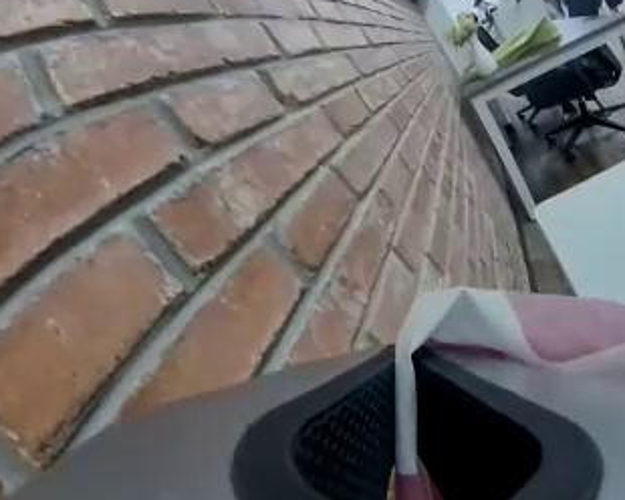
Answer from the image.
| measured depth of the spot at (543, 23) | 0.801 m. |
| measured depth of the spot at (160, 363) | 0.147 m. |
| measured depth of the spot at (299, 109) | 0.294 m. |
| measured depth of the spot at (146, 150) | 0.173 m. |
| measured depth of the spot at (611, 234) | 0.188 m. |
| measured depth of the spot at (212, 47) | 0.232 m. |
